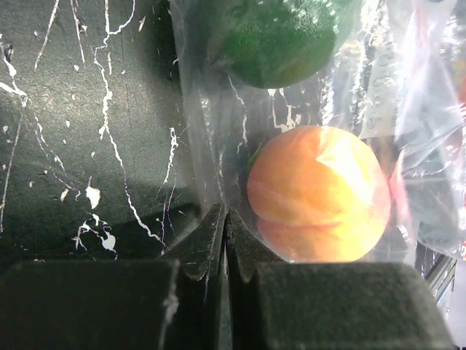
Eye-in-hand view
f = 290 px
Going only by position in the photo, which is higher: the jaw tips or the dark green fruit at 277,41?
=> the dark green fruit at 277,41
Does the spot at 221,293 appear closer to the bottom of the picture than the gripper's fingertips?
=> yes
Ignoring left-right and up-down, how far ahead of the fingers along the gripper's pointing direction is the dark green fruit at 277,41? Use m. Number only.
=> 0.036
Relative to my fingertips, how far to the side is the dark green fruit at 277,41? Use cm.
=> 2.2 right
